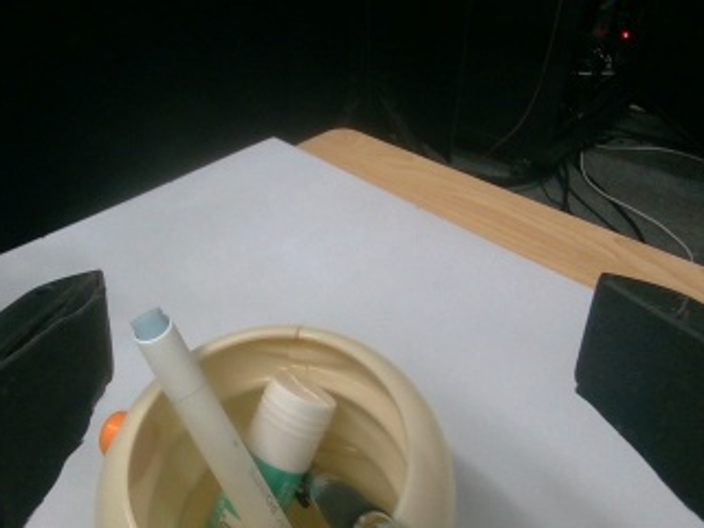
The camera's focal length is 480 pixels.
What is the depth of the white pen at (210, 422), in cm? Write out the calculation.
Real size ≈ 1.2 cm
Endpoints: (191, 434), (225, 414)
Size in pixels = √((225 − 191)² + (434 − 414)²) = 39 px
Distance = focal length × real size ÷ size in pixels = 480 × 1.2 ÷ 39 = 14.8 cm
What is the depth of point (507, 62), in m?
1.25
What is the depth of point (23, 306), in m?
0.07
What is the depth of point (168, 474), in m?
0.17
